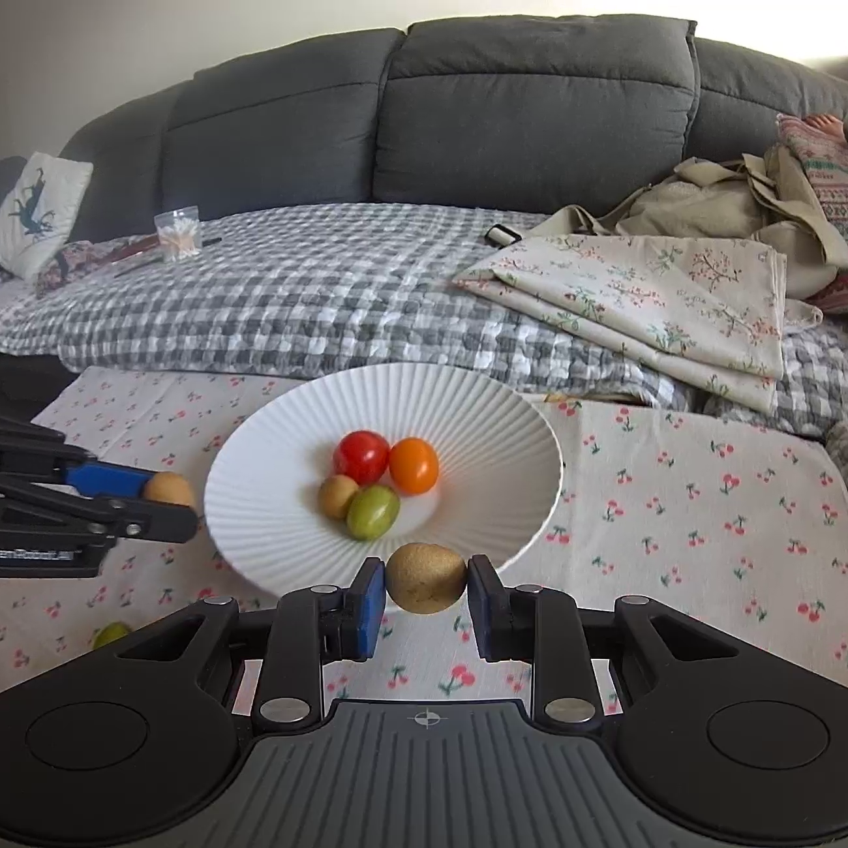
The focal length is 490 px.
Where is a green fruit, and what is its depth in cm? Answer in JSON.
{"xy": [375, 507], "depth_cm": 27.2}
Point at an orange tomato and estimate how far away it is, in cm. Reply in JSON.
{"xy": [411, 460], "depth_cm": 29.7}
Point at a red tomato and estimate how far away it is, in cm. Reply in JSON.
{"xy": [361, 454], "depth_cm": 29.9}
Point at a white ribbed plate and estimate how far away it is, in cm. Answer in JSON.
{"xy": [491, 501], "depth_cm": 27.6}
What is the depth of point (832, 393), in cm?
31.4
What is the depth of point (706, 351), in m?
0.342
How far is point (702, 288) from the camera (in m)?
0.416
